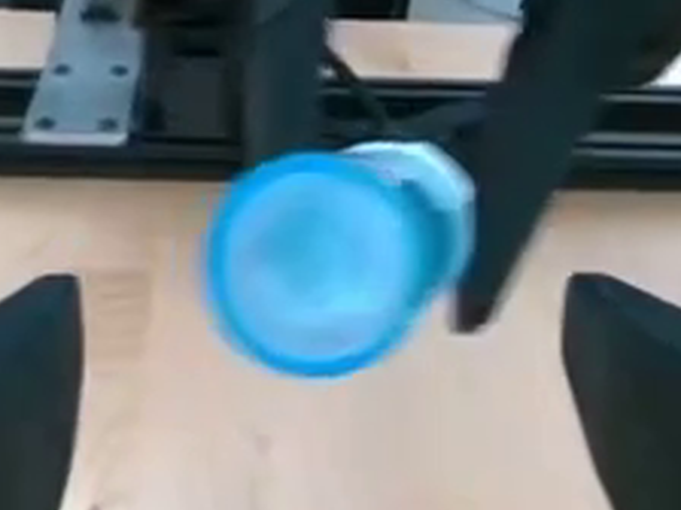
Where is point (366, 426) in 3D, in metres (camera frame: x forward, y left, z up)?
(0.370, -0.008, -0.062)

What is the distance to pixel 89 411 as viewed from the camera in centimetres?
36.2

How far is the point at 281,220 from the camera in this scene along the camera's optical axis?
103 millimetres

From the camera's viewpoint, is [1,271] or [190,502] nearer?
[190,502]

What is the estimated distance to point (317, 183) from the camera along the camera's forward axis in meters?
0.104

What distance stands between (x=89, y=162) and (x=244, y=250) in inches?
15.03

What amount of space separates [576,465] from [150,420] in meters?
0.153

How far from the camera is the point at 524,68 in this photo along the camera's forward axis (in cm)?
16.1

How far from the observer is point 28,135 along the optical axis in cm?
45.5

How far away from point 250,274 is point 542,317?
0.338m

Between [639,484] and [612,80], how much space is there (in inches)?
3.00

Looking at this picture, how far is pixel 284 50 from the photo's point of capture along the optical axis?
14.6 cm

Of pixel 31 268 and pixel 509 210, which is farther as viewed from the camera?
pixel 31 268

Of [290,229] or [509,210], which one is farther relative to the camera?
[509,210]

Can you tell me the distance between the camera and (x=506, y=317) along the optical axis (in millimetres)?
423

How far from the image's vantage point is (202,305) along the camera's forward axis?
41.2cm

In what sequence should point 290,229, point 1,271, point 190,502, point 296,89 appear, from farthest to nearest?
point 1,271, point 190,502, point 296,89, point 290,229

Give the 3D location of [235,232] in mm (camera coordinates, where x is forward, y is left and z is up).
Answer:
(101, 11, 2)

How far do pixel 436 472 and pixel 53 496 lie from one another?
10.76 inches

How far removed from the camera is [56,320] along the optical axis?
9.4 cm

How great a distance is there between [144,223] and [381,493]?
6.79 inches

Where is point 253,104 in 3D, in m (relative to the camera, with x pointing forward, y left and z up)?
(0.147, 0.013, 0.023)

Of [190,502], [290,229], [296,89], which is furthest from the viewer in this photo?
[190,502]
